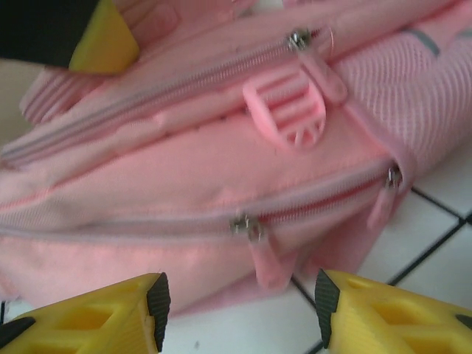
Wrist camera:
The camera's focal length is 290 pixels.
The three-part move needed to put the fingertips on the bag @ (185, 169) is 2.5 centimeters left, 1.8 centimeters up and 5.1 centimeters forward.
